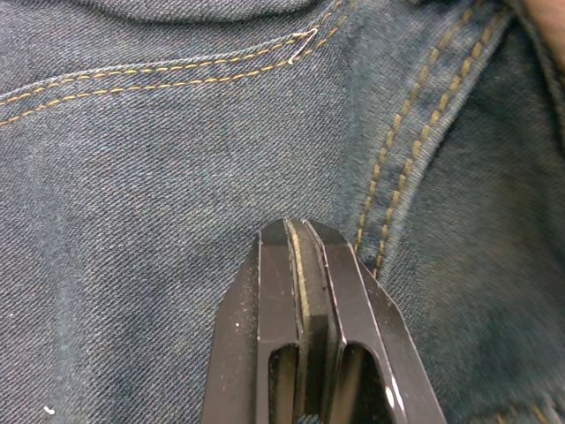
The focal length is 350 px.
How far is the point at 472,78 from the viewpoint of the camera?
0.076m

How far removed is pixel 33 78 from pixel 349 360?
0.114 metres

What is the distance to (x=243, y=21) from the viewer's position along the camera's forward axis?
4.01 inches

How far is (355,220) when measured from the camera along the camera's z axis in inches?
3.50

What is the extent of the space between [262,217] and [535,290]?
6.8cm

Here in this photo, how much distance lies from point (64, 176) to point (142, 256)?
0.100 feet

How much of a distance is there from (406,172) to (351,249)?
0.029m

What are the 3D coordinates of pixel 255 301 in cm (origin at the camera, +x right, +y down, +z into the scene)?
(-0.5, 1.6, 6.2)

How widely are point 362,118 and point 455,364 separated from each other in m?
0.067

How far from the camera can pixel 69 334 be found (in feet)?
0.273

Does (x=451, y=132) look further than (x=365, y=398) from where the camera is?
Yes

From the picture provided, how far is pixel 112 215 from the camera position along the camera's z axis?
0.093 m

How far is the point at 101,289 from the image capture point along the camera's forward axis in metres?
0.084

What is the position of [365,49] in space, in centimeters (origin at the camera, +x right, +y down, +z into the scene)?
(2.3, -4.5, 9.5)

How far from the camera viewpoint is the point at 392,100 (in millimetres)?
86

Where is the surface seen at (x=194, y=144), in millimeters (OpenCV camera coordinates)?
(-24, -19, 99)

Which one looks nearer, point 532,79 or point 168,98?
point 532,79

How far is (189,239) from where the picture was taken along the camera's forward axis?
9.2 cm

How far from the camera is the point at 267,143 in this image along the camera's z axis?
101 mm

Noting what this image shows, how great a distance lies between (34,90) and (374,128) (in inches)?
3.79

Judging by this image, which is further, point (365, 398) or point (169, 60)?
point (169, 60)
